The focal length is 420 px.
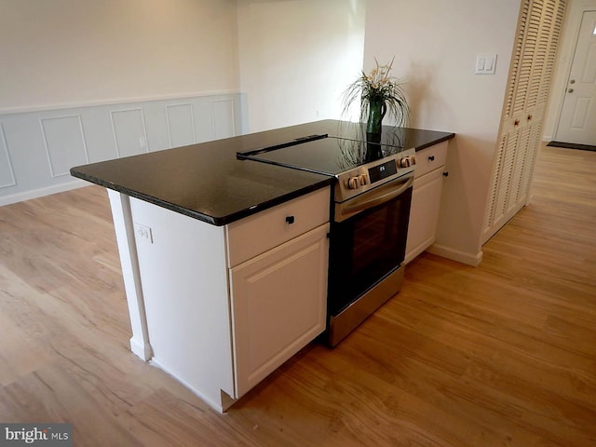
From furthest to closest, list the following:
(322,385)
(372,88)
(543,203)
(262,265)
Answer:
(543,203) > (372,88) > (322,385) > (262,265)

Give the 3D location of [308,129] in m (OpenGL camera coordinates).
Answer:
(0.07, 0.63, -2.80)

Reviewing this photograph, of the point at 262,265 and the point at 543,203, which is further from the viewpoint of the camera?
the point at 543,203

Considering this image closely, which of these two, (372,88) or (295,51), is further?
(295,51)

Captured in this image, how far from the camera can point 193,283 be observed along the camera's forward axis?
5.08 ft

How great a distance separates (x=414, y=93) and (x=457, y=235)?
103cm

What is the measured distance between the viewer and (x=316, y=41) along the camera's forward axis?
503cm

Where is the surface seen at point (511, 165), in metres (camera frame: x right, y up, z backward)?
(1.62, 0.44, -3.15)

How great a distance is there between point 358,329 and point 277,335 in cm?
66

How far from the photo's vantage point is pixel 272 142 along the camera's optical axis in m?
2.38

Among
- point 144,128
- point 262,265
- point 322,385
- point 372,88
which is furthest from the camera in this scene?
point 144,128

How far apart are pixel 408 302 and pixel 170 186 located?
1576 millimetres

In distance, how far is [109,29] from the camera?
446cm

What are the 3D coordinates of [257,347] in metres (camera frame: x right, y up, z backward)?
(-0.16, -0.49, -1.63)

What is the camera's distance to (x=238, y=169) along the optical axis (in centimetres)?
182

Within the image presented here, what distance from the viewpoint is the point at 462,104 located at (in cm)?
266

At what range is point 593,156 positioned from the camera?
5.94 metres

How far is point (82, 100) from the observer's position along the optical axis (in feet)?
14.5

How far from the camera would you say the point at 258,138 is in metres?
2.52

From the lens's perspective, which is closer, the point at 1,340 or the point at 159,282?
the point at 159,282

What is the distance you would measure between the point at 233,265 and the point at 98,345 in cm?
116

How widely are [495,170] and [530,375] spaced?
1.47m

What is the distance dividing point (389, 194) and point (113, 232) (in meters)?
2.41
